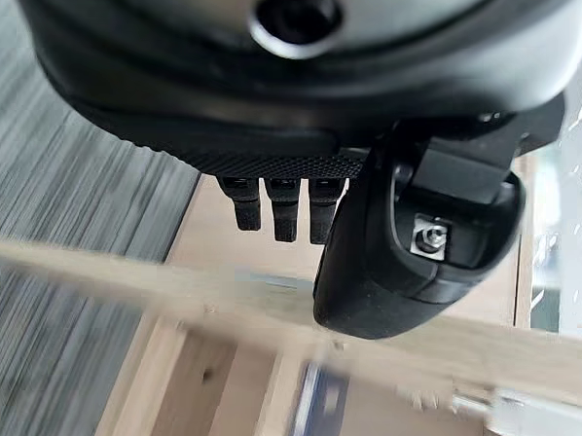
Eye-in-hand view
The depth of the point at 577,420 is eleven centimetres.
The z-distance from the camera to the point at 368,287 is seven centimetres.
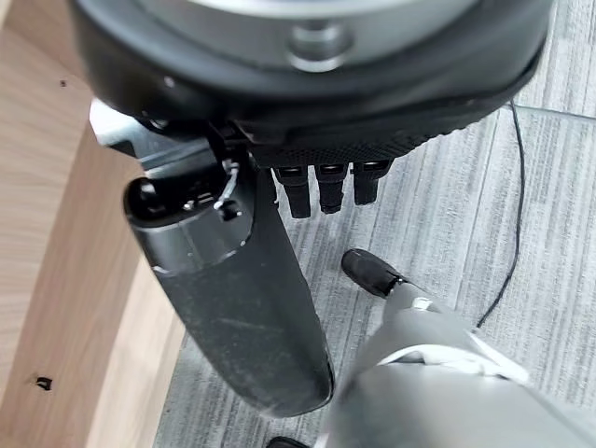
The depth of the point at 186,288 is six centimetres.
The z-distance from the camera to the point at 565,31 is fifty-seven centimetres.
